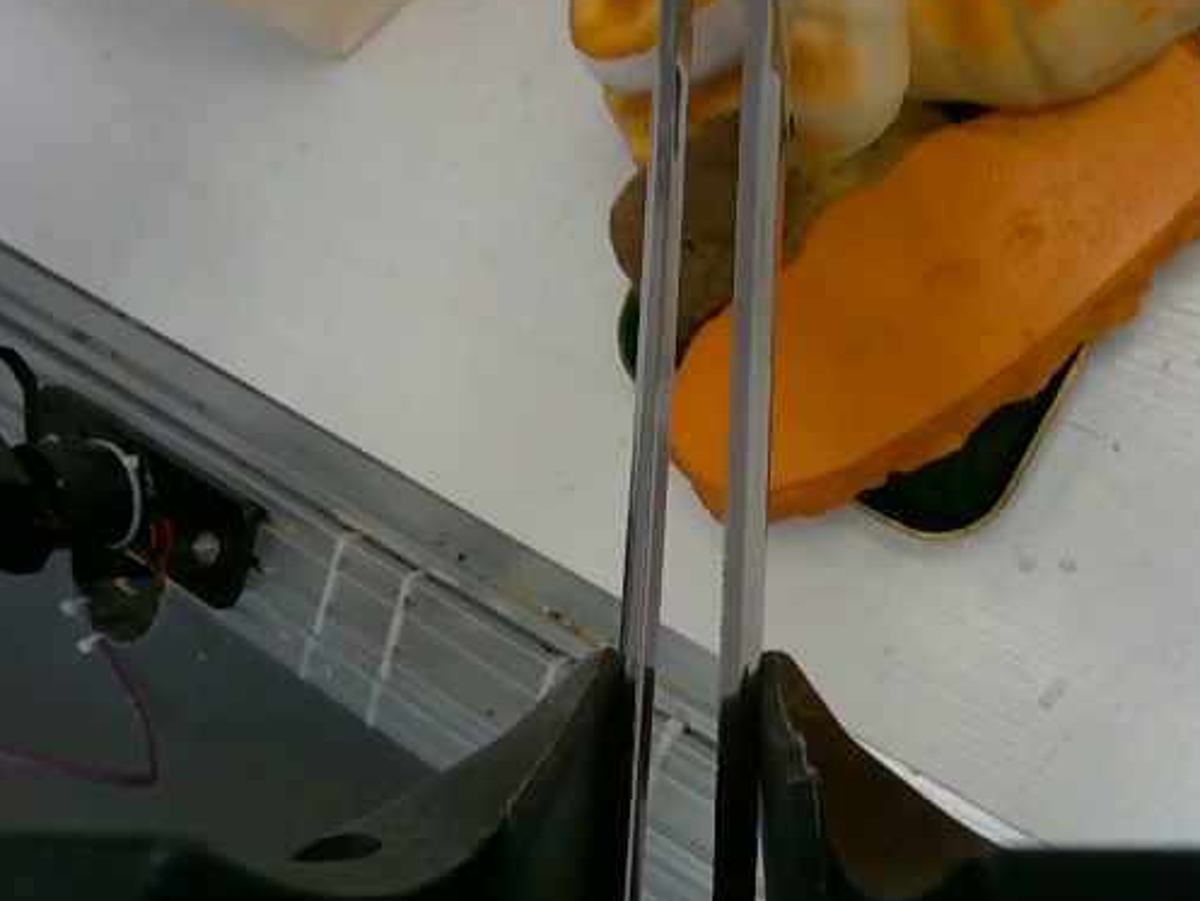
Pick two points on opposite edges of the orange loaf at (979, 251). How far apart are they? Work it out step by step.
Real size: about 8.6 cm
Edges: (909, 153), (1060, 363)
Apparent size = sqrt((1060 - 909)^2 + (363 - 153)^2) = 259 px
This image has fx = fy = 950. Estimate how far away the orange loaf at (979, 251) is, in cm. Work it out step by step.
Depth = focal length * real size / apparent size = 950 * 8.6 / 259 = 31.5 cm
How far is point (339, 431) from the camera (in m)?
0.512
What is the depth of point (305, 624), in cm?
53.9
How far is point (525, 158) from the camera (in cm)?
44.5
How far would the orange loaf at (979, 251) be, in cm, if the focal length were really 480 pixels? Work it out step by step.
Depth = focal length * real size / apparent size = 480 * 8.6 / 259 = 15.9 cm
